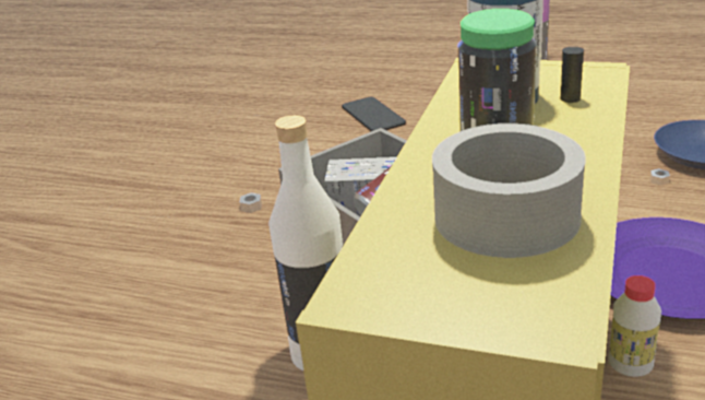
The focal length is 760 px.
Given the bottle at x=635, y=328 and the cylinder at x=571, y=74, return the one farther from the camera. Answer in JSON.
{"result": "bottle"}

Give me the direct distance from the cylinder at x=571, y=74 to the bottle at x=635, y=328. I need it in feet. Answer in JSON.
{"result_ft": 1.0}

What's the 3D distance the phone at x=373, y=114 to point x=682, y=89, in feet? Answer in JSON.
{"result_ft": 2.0}

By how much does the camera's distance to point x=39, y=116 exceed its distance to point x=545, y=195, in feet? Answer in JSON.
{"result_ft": 3.8}

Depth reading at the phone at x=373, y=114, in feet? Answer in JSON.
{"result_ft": 4.9}

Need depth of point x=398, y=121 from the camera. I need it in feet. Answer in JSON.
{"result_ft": 4.7}

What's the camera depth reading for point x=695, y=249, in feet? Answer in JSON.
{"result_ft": 3.3}

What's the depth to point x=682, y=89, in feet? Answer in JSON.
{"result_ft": 4.8}

